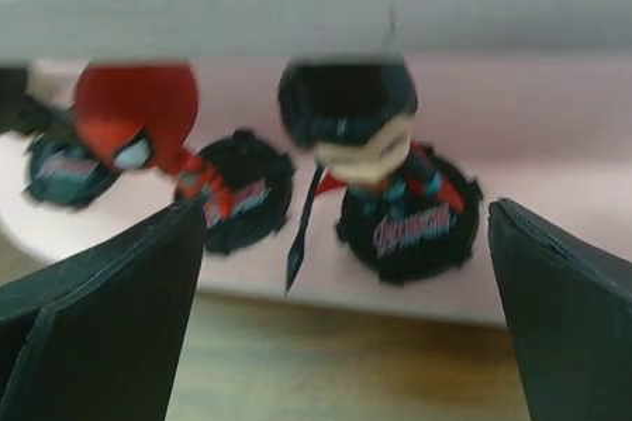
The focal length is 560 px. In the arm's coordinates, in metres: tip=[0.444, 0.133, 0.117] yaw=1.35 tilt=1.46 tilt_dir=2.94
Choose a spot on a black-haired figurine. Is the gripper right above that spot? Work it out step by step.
Black-haired figurine: pixel (410, 218)
Where the gripper would land: (389, 294)
Gap right in the picture ~ 0.010 m
Gap up in the picture ~ 0.027 m
Picture right, in the arm's axes = (cos(yaw), sin(yaw)) = (cos(1.35), sin(1.35)) = (0.219, 0.976)
Picture up, in the arm's axes = (-sin(yaw), cos(yaw)) = (-0.976, 0.219)
Move = gap right * picture right + gap up * picture up = 0.010 * (0.219, 0.976) + 0.027 * (-0.976, 0.219) = (-0.024, 0.016) m
Target = tip + move = (0.444, 0.133) + (-0.024, 0.016) = (0.420, 0.149) m
Length of the move = sqrt((-0.024)**2 + 0.016**2) = 0.029 m
Lined up (within 0.02 m)? 0.029 >= 0.02, so no
